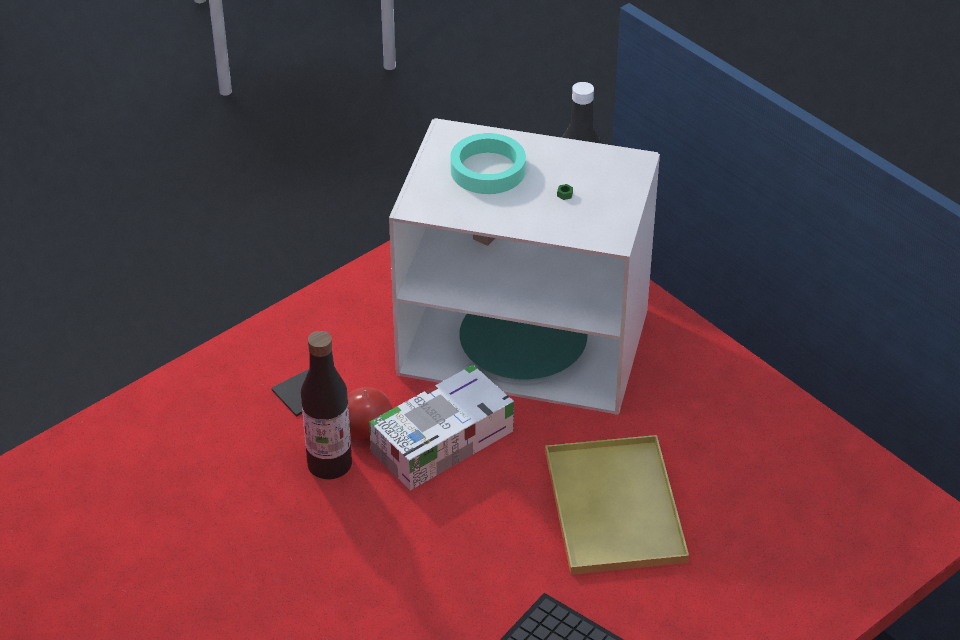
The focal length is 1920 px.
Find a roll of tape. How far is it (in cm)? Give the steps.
Location: (488, 180)
Edges: (450, 163), (525, 163)
Apparent size = 525 - 450 = 75 px
Physical size ≈ 9.9 cm
Depth = focal length × physical size / apparent size = 1920 × 9.9 / 75 = 253.4 cm
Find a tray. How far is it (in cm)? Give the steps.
Location: (615, 505)
Edges: (559, 515), (671, 492)
Apparent size = √((671 - 559)² + (515 - 492)²) = 114 px
Physical size ≈ 15.3 cm
Depth = focal length × physical size / apparent size = 1920 × 15.3 / 114 = 257.7 cm
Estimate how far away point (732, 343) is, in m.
2.75
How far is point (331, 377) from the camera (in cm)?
245.8
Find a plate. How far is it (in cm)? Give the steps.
Location: (519, 347)
Edges: (460, 341), (576, 360)
Apparent size = √((576 - 460)² + (360 - 341)²) = 118 px
Physical size ≈ 16.8 cm
Depth = focal length × physical size / apparent size = 1920 × 16.8 / 118 = 273.4 cm
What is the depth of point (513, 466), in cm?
258.1
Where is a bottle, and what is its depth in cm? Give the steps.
Location: (325, 412)
Edges: (302, 406), (347, 403)
Apparent size = √((347 - 302)² + (406 - 403)²) = 45 px
Physical size ≈ 5.8 cm
Depth = focal length × physical size / apparent size = 1920 × 5.8 / 45 = 247.5 cm
